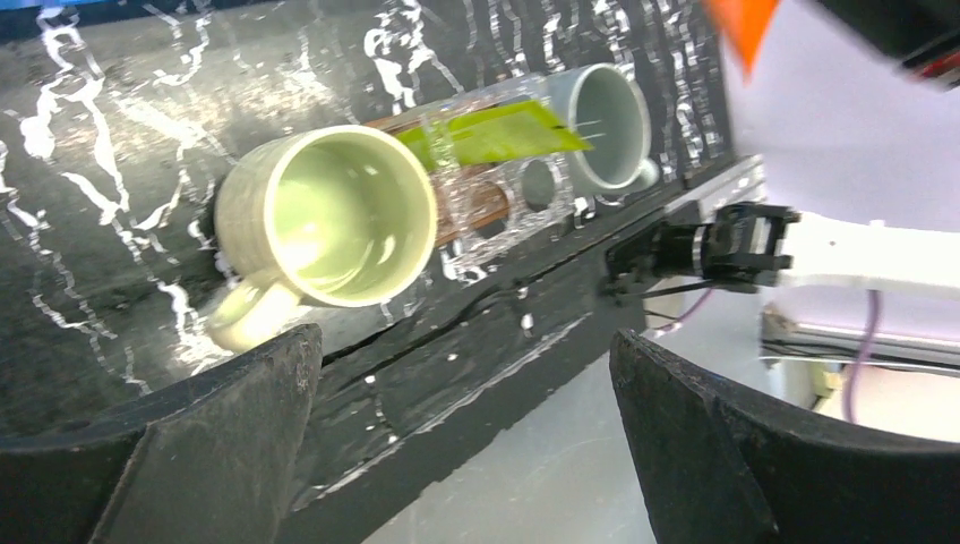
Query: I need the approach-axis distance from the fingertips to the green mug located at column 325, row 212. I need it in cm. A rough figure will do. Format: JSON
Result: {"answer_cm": 15}
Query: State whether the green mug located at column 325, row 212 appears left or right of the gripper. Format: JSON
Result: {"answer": "left"}
